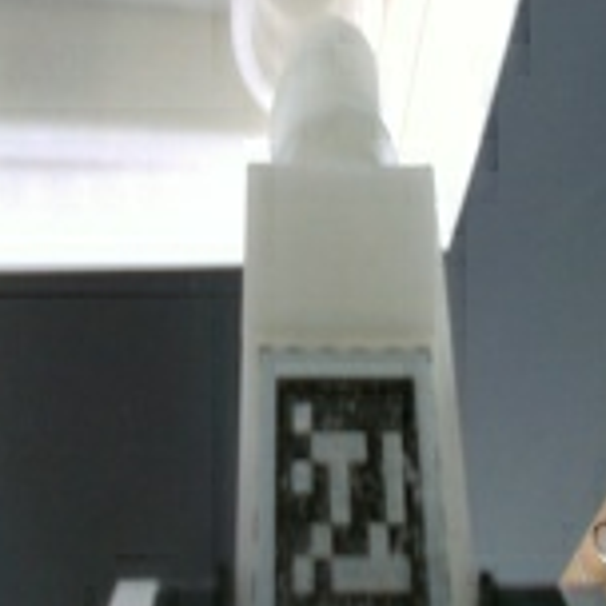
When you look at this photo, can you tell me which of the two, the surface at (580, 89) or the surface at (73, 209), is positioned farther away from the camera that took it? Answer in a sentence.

The surface at (580, 89) sits farther back.

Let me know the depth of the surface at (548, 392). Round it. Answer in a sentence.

It's 11 in away.

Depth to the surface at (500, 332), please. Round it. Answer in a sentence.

I'd say 10 in.

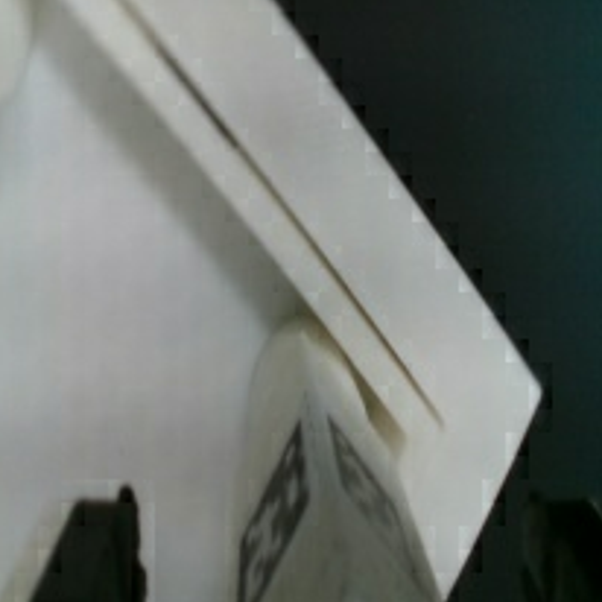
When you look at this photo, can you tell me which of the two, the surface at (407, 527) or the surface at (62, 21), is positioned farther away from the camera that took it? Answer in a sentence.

The surface at (62, 21) sits farther back.

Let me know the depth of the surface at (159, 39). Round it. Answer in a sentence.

It's 4 in away.

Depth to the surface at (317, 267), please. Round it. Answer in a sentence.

I'd say 5 in.

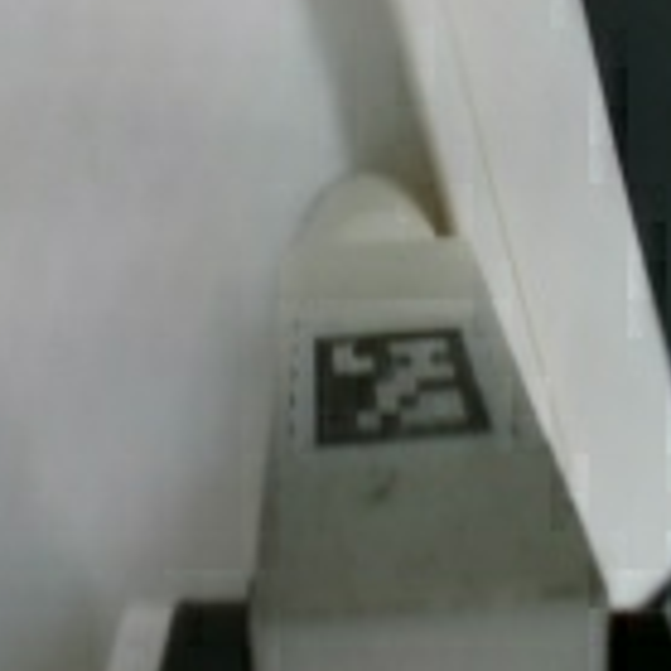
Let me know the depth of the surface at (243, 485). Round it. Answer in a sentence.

It's 7 in away.

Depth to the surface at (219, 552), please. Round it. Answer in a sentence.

I'd say 7 in.

